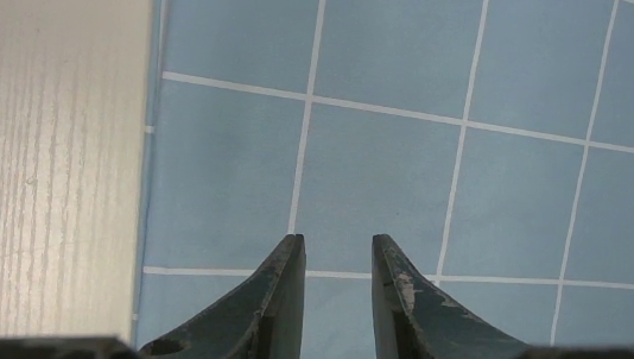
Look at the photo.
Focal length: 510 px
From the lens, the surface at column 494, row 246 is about 27.4 centimetres away.
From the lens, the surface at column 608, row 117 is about 28.2 centimetres away.
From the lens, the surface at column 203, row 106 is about 22.1 centimetres away.
